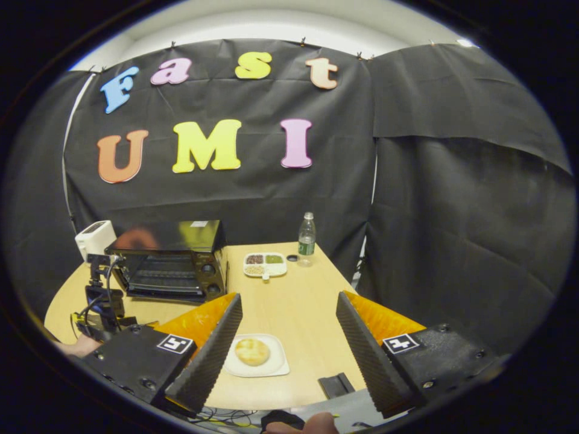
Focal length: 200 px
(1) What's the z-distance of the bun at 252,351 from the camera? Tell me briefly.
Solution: It's about 29.6 cm away.
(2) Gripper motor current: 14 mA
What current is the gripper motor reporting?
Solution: 14 mA
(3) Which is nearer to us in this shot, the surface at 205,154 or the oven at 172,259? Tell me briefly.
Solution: the oven at 172,259
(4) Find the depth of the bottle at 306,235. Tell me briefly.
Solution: 65.8 cm, roughly.
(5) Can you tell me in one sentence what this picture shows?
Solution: A fisheye view past two orange-and-black gripper fingers shows a wooden table with a toaster oven, a bottle, a divided tray and a round piece of bread on a white plate, in front of black curtains with colourful letters.
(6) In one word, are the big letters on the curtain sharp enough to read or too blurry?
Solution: Readable
